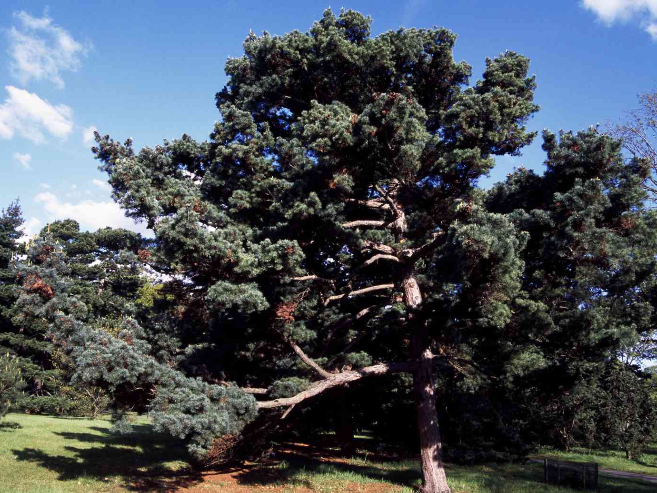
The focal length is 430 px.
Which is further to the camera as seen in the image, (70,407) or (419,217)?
(70,407)

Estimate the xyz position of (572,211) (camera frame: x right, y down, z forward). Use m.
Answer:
(5.32, -0.76, 9.35)

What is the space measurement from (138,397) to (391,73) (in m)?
10.5

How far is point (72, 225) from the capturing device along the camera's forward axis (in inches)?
1748

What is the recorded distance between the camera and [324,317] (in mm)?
12543

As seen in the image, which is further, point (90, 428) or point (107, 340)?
point (90, 428)

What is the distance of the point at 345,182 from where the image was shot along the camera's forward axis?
32.3 ft

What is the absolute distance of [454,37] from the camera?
1211 cm

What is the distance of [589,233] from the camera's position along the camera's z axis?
351 inches

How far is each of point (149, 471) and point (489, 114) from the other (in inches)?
548

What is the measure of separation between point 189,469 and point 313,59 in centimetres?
1309

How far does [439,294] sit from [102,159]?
39.3ft

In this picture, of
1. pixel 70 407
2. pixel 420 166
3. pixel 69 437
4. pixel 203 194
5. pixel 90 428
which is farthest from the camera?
pixel 70 407

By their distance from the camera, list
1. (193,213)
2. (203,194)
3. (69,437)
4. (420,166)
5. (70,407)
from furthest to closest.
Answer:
(70,407) → (69,437) → (203,194) → (420,166) → (193,213)

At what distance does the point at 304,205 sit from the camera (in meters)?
9.56

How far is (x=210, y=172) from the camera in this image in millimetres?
12107

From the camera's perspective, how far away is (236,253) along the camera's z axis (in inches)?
358

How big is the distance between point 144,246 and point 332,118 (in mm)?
8301

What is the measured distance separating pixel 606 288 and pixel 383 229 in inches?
231

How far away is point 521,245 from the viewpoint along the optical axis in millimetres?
8597

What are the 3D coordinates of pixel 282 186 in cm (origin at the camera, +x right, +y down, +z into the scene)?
(-116, -150, 1088)

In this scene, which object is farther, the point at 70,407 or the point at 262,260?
the point at 70,407

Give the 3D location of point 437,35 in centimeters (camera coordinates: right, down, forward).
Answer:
(308, -595, 1222)
